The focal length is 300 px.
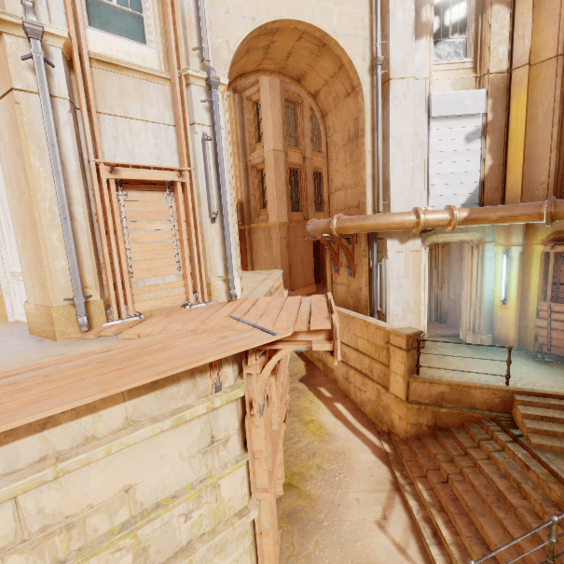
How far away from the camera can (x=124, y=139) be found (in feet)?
18.0

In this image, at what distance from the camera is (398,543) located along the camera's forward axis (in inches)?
231

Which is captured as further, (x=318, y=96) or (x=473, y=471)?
(x=318, y=96)

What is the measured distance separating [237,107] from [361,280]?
46.7 feet

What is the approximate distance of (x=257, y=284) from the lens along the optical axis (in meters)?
9.30

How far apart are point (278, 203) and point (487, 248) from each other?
10.6 metres

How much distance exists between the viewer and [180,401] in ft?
14.1

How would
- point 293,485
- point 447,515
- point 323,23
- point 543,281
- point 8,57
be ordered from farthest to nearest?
point 543,281, point 323,23, point 293,485, point 447,515, point 8,57

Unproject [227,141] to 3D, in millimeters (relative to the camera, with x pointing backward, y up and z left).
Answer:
(-7519, 3551, 1364)

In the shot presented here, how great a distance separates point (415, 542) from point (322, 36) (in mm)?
12079

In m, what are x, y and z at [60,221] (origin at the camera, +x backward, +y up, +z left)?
(-4.76, 0.97, 3.54)

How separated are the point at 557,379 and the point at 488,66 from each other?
27.7ft

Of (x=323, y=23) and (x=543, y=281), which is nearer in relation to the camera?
(x=323, y=23)

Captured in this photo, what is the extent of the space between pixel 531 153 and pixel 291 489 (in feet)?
35.8

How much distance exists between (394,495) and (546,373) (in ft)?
16.1

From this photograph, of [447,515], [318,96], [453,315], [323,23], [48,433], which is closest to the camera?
[48,433]

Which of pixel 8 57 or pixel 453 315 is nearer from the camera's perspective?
pixel 8 57

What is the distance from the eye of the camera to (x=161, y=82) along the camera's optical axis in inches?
228

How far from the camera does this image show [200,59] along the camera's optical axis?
6096mm

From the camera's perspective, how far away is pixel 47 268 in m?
4.74

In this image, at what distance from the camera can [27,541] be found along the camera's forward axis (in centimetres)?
332

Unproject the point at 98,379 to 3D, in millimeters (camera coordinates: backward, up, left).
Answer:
(-3149, -1031, 1936)

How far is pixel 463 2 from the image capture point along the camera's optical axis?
840 centimetres
